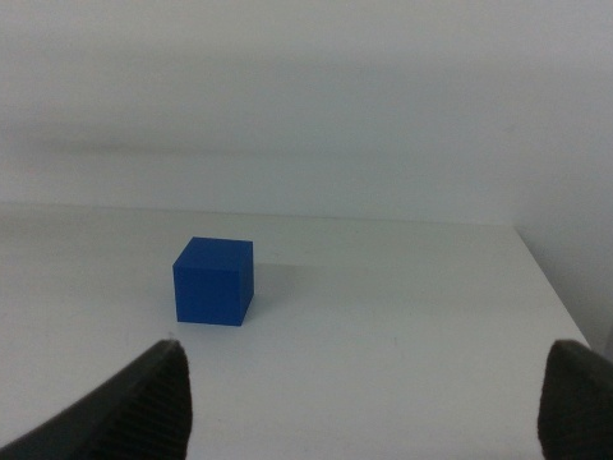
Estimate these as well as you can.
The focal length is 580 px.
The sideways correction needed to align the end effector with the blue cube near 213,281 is 9.8 cm left.
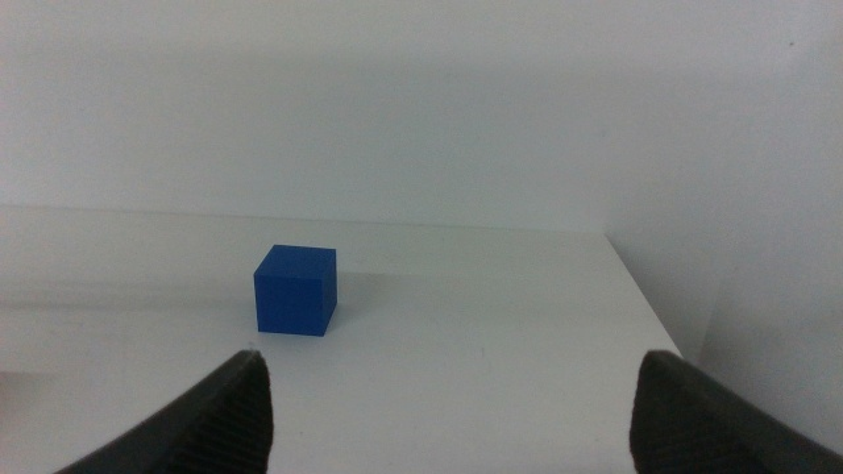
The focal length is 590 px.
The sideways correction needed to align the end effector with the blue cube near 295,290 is 9.8 cm left.
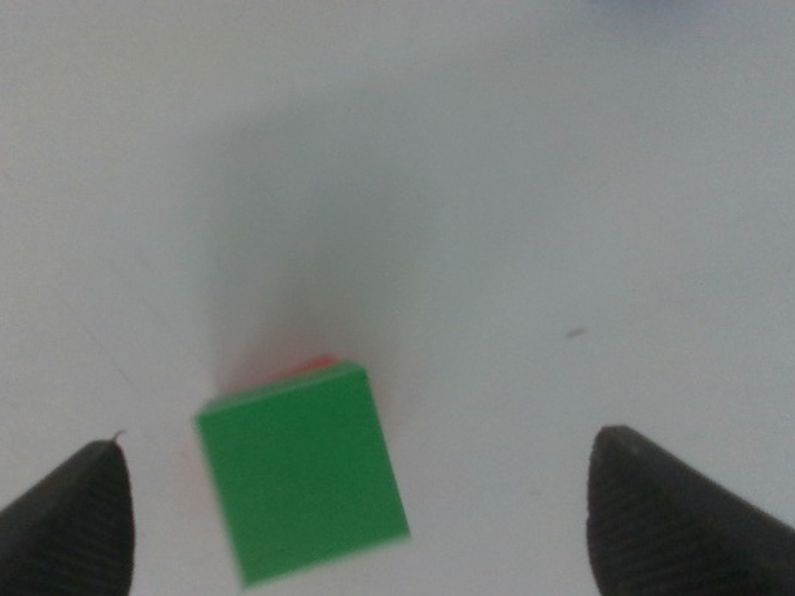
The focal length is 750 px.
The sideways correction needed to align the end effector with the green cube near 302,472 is 1.4 cm left.
